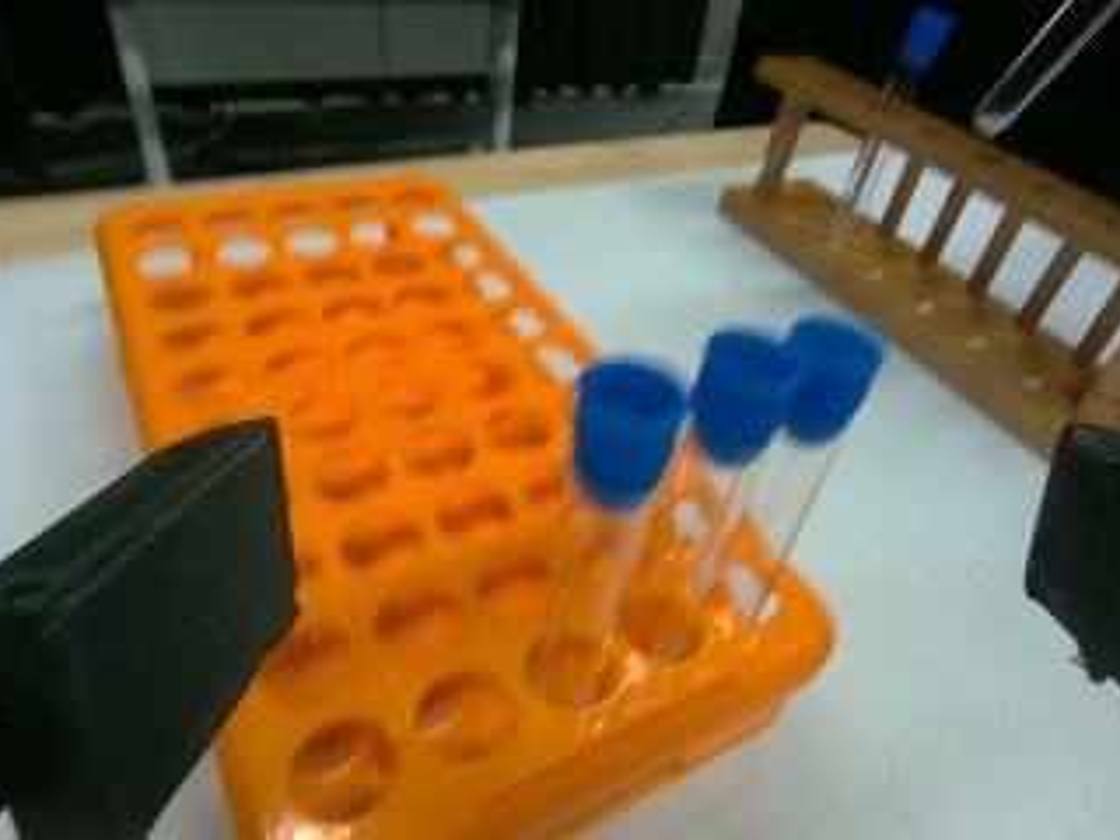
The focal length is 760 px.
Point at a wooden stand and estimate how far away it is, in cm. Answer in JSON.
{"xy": [1044, 383], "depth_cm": 32.4}
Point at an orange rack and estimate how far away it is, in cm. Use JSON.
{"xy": [327, 306], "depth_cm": 23.3}
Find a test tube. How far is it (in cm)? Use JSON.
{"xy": [631, 397], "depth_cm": 11.0}
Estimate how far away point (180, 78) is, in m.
1.47
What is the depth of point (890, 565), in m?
0.25
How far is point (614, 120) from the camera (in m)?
2.36
